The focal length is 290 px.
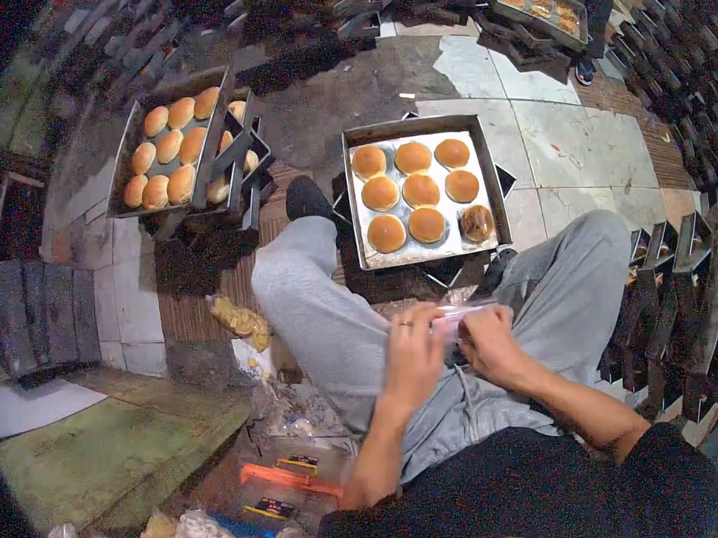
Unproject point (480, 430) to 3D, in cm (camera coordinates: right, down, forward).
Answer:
(17.5, 24.3, 35.4)

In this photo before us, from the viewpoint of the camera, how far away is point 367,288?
0.87 m

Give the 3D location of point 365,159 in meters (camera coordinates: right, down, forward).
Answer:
(0.012, -0.316, 0.797)

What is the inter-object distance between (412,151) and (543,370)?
2.226ft

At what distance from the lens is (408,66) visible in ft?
3.00

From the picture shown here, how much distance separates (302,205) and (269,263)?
559 mm

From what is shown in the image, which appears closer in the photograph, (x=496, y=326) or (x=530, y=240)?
(x=496, y=326)

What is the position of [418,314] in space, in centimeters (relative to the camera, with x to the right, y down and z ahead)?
(8.4, 6.5, 39.9)

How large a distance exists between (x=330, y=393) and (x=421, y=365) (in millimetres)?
159

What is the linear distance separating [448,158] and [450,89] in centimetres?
39.7

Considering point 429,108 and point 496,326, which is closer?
point 496,326

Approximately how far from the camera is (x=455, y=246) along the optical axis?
76.3 centimetres

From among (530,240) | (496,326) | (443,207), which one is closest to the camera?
(496,326)

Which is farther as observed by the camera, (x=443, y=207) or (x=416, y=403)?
(x=443, y=207)

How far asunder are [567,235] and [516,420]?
375 millimetres

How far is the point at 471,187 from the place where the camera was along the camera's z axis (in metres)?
0.76

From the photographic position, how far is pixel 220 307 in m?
0.93

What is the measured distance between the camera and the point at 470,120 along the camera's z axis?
73.0 centimetres

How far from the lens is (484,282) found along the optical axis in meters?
0.84

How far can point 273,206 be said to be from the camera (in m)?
0.93

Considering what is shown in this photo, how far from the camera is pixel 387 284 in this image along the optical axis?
2.824ft

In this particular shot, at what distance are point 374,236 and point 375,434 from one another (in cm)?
53.0

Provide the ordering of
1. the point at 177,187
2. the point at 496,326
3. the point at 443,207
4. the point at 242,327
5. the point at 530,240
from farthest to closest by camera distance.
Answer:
the point at 242,327 > the point at 530,240 > the point at 443,207 > the point at 177,187 > the point at 496,326
